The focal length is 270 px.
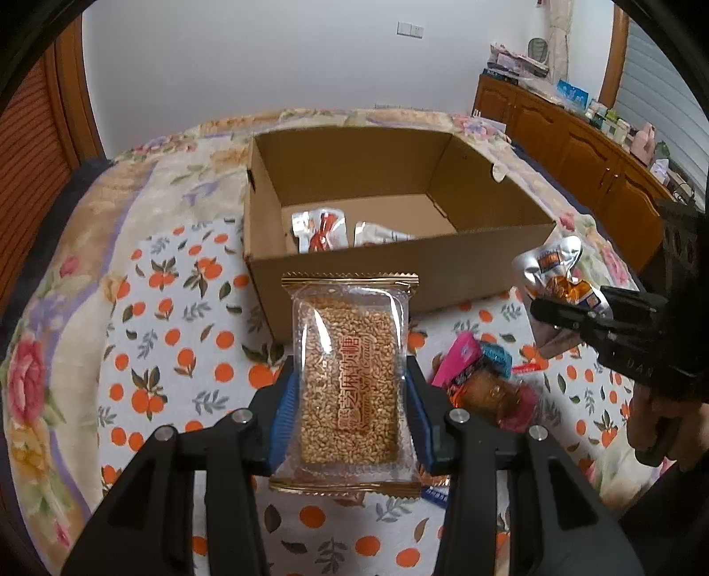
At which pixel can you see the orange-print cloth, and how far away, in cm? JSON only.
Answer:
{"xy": [177, 355], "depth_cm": 23.7}

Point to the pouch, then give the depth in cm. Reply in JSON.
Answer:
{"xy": [556, 277], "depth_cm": 15.6}

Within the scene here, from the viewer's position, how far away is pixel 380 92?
53.95 inches

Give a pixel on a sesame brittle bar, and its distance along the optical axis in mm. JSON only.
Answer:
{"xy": [350, 377], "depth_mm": 106}

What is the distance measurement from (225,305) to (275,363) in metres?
0.093

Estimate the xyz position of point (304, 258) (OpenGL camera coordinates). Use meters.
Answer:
(-0.030, 0.022, -0.170)

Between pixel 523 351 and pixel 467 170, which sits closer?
pixel 523 351

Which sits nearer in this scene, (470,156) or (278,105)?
(470,156)

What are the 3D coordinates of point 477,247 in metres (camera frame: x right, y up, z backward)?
(0.107, 0.040, -0.215)

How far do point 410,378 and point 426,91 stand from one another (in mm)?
1963

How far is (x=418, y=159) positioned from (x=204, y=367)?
0.409 meters

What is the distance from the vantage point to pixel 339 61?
1.147m

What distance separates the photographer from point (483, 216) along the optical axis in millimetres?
335

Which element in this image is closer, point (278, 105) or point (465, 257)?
point (465, 257)

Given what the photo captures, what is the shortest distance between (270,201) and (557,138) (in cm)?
155.1

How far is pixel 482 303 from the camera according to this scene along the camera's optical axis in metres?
0.311

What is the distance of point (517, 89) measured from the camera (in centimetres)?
107.5

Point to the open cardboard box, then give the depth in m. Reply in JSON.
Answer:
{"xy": [401, 266], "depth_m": 0.204}

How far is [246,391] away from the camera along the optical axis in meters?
0.226

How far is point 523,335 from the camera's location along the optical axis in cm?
28.6

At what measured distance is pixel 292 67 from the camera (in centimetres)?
111.0
